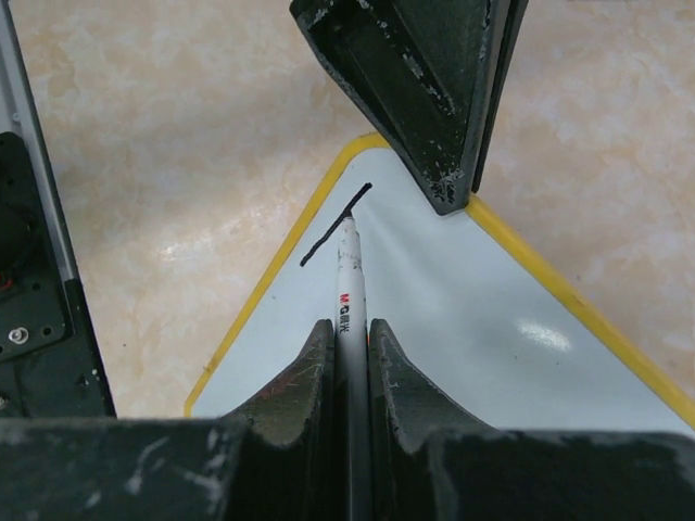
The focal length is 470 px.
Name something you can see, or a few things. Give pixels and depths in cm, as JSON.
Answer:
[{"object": "whiteboard", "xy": [474, 326], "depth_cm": 18.9}, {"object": "white marker pen", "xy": [348, 271], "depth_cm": 15.6}]

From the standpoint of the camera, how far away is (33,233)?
410 millimetres

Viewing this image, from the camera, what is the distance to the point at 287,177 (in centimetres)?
42.2

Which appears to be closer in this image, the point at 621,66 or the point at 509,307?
the point at 509,307

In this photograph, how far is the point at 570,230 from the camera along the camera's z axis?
0.397m

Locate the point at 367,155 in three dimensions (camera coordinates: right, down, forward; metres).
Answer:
(0.008, -0.042, 0.190)

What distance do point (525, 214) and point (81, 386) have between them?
39.8 centimetres

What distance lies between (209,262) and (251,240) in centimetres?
4.0

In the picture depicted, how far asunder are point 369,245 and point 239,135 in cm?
27.3

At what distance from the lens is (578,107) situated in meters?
0.421

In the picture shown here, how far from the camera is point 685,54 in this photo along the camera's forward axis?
428 mm

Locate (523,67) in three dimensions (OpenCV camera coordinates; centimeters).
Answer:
(16.6, -18.1, 43.3)

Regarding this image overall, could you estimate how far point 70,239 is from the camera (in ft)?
1.378

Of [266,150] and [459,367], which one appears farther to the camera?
[266,150]

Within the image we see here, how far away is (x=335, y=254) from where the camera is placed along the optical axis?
21.8 centimetres

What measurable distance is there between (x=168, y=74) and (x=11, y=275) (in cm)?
22.4

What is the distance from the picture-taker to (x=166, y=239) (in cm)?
41.5
